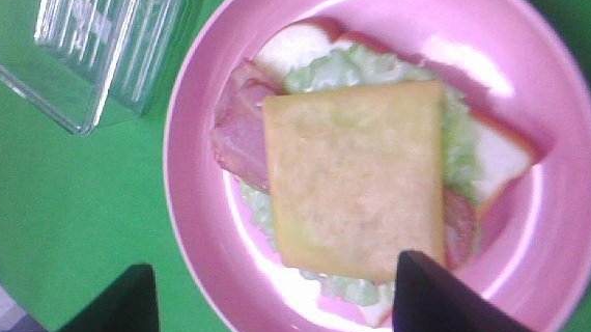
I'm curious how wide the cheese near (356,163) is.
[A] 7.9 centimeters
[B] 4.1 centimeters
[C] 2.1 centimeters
A
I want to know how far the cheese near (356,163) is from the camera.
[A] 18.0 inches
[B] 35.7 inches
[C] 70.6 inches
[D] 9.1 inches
D
